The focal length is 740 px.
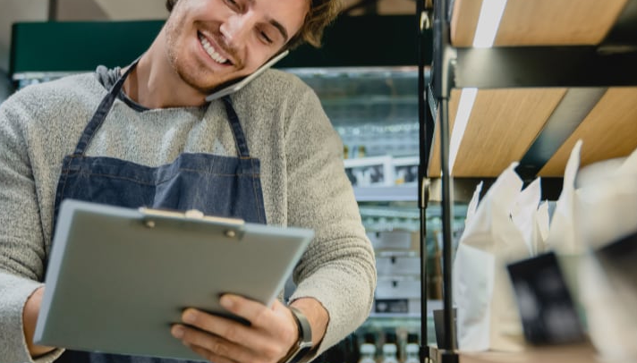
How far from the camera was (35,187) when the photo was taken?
1.46m

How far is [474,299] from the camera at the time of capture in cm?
90

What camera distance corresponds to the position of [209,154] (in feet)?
5.04

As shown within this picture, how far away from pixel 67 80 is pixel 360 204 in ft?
5.57

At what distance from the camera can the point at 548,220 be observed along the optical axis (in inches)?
44.3

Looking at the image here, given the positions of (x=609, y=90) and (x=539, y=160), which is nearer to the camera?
(x=609, y=90)

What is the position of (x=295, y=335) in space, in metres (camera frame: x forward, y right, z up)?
(1.18, -0.04, -0.24)

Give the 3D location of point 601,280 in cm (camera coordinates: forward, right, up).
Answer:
(64, 24, -8)

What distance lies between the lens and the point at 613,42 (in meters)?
1.01

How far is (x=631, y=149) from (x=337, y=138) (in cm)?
62

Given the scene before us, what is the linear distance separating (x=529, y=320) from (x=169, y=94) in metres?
1.06

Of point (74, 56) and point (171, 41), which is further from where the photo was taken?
point (74, 56)

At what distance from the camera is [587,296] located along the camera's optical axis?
67 cm

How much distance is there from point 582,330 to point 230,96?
107 centimetres

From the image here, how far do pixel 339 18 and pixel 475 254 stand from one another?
196cm

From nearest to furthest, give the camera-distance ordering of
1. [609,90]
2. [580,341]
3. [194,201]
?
1. [580,341]
2. [609,90]
3. [194,201]

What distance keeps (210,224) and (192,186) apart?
1.94 ft

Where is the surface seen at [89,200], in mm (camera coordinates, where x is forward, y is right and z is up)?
(1470, -451, -38)

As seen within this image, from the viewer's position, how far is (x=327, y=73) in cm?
285

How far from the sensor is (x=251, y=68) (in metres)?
1.65

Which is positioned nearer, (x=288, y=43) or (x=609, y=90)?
(x=609, y=90)

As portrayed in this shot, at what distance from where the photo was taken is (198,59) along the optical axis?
160 centimetres

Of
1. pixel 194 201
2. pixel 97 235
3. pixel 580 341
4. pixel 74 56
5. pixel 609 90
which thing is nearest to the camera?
pixel 580 341
